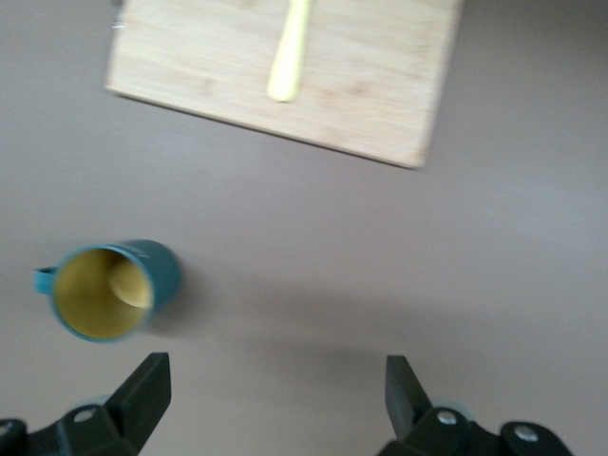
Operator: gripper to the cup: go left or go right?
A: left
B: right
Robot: A
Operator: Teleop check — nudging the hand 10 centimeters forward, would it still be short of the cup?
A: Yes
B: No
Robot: A
